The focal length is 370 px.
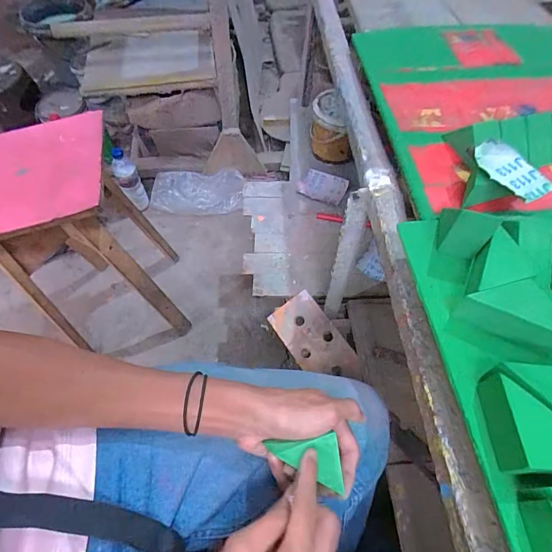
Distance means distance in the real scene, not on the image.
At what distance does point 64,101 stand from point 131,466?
1.371m

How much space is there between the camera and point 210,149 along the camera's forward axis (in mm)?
1219

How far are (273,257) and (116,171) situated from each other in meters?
0.635

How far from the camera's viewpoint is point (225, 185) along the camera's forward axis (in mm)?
1246

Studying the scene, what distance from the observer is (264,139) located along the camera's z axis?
1382mm

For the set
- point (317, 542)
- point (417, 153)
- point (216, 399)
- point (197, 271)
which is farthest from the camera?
point (197, 271)

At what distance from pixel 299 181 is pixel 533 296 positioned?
2.260 feet

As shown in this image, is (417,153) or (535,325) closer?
(535,325)

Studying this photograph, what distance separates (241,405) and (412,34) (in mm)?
625

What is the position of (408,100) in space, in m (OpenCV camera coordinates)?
(0.175, -0.230, 0.487)

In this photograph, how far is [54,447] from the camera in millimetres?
297

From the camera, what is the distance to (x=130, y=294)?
1113mm

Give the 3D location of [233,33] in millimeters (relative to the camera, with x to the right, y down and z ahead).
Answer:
(-199, -1151, 1755)

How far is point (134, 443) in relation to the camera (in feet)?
1.009

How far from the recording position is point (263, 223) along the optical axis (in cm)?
80.6

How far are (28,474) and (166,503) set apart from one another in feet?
0.353

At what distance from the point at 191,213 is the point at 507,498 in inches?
44.70

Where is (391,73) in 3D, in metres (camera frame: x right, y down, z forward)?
(0.164, -0.288, 0.526)

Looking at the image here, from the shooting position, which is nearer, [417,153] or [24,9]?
[417,153]

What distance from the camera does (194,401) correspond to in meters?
0.299

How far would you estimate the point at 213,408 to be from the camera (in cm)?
29.8

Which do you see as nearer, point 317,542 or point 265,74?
point 317,542

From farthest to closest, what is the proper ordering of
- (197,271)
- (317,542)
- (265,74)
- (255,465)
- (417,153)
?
1. (265,74)
2. (197,271)
3. (417,153)
4. (255,465)
5. (317,542)
